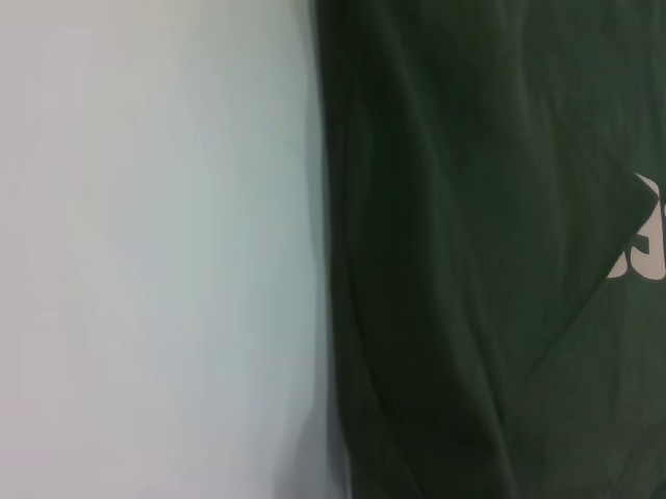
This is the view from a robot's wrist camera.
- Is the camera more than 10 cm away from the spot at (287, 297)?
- Yes.
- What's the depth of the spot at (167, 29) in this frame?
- 18.9 cm.
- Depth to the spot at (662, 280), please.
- 31.9 cm.
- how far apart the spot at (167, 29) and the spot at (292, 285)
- 8.6 cm.
